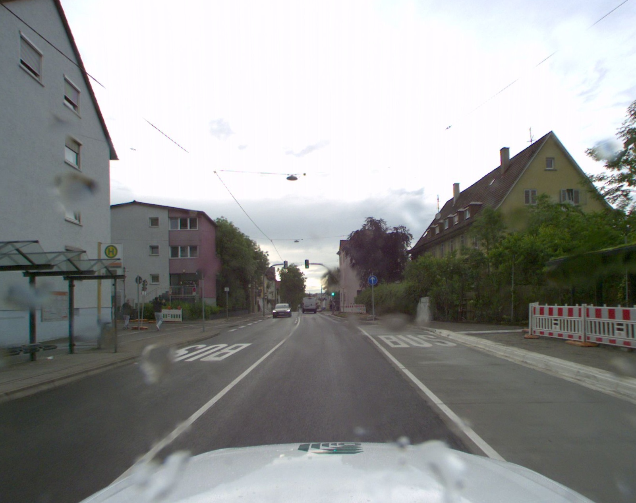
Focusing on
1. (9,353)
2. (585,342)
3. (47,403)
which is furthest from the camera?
(585,342)

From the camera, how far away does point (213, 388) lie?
21.1 feet

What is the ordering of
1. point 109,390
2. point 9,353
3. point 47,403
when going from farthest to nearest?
1. point 9,353
2. point 109,390
3. point 47,403

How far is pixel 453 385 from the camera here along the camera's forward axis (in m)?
6.40

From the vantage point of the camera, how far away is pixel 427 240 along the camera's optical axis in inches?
1749

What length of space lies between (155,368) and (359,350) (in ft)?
18.4

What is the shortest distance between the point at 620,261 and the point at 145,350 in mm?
14540

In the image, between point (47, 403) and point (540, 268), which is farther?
point (540, 268)

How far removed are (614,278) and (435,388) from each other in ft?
37.4

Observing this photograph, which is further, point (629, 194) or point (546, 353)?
point (629, 194)

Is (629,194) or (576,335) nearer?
(576,335)

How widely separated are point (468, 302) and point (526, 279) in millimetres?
3172

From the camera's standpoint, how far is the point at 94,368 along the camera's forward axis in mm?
8397

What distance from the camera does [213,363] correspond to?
30.6 ft

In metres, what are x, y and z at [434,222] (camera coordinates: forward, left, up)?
(49.02, -14.78, 3.43)

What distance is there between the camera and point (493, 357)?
9277 mm

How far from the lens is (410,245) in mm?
45453

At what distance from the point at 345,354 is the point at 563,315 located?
636 cm

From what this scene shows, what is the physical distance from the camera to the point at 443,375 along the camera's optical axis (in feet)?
23.7

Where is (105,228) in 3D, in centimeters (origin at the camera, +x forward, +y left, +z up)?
(2168, 1162, 114)

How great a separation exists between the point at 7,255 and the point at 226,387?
12531 millimetres

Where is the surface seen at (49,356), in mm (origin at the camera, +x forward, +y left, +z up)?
(10832, 7622, -2952)

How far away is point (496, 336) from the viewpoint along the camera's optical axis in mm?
12397
